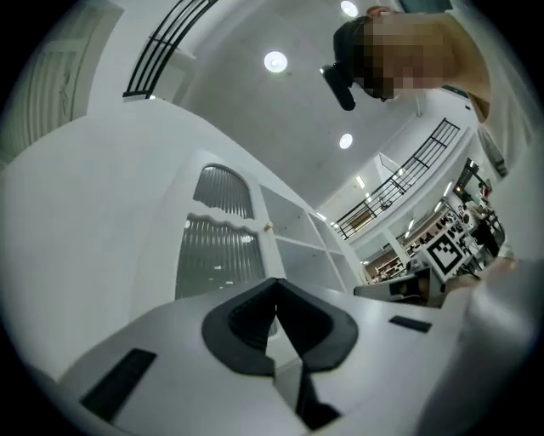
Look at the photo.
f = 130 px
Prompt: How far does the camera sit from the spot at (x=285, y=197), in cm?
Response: 73 centimetres

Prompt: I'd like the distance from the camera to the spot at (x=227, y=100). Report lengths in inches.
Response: 117 inches

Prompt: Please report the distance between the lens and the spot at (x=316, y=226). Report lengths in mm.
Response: 1006 millimetres

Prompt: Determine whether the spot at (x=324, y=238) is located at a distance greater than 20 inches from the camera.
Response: Yep

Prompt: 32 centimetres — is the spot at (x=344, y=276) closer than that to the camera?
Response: Nope

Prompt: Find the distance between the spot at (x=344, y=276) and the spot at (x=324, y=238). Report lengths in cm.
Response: 31 centimetres

